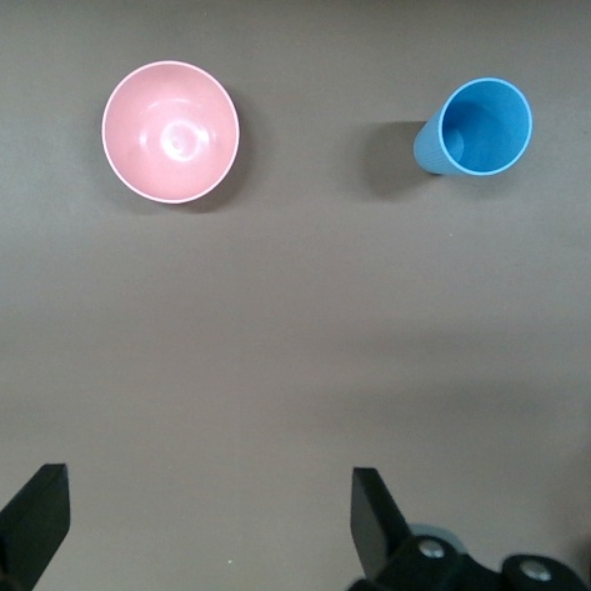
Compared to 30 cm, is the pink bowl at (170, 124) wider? No.
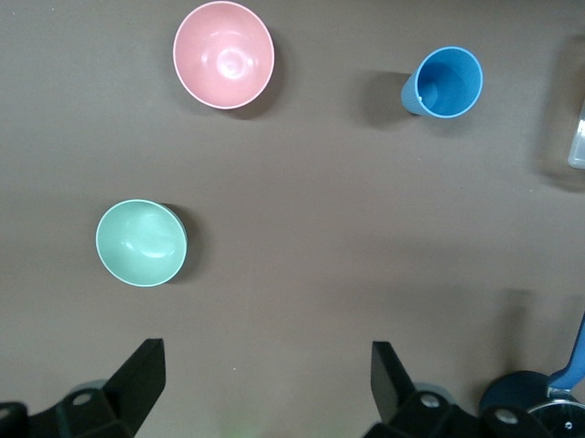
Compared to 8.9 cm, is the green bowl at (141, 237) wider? Yes.
